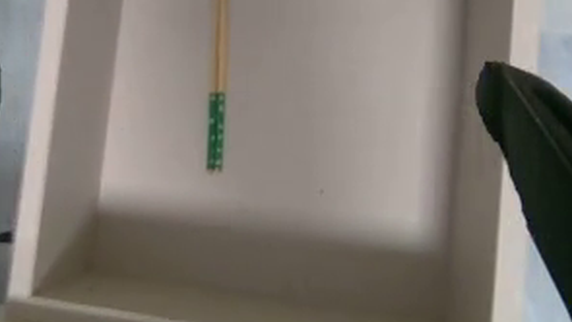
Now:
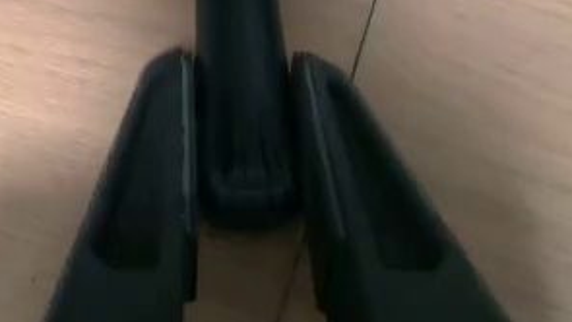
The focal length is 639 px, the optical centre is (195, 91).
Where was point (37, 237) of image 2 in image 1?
out of view
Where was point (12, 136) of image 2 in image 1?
out of view
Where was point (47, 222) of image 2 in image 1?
out of view
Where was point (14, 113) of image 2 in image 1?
out of view
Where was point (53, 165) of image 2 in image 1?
out of view
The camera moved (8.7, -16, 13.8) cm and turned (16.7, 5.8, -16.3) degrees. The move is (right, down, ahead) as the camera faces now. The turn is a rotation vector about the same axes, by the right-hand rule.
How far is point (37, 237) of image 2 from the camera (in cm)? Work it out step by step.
Same point in image 1: out of view, so can't triangulate
Depth ≈ 13.9 cm
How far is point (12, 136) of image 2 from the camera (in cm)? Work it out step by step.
Same point in image 1: out of view, so can't triangulate
Depth ≈ 14.8 cm
